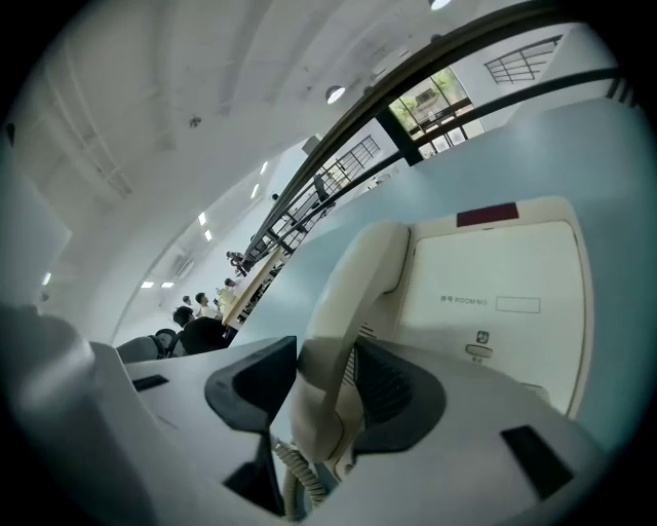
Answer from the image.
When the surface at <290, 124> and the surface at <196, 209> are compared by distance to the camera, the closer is the surface at <196, 209>.
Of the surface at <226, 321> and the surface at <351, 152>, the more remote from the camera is the surface at <351, 152>.
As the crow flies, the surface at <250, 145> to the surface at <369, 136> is 16 feet.
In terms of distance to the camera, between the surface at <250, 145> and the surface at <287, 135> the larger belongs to the surface at <287, 135>.
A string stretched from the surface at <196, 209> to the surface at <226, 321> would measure 9 feet.
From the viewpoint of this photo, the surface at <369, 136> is 18 feet away.
